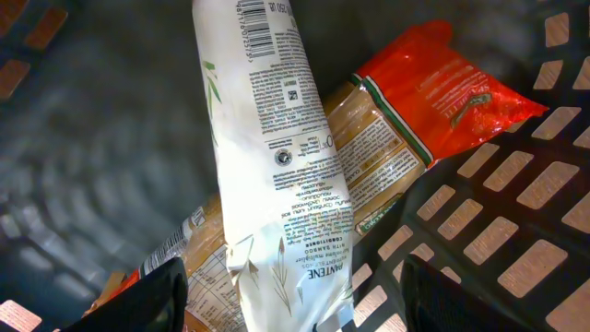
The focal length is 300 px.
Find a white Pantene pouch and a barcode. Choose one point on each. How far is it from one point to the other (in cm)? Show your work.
White Pantene pouch: at (286, 201), depth ≈ 14.6 cm
Barcode: at (254, 19), depth ≈ 13.5 cm
Offset in the image plane ≈ 8.4 cm
Depth offset = 14.6 - 13.5 = 1.1 cm
Total distance = √(offset in the image plane² + depth offset²) = √(8.4² + 1.1²) = 8.5 cm
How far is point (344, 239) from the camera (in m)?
0.15
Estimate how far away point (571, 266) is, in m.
0.11
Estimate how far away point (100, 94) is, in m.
0.19
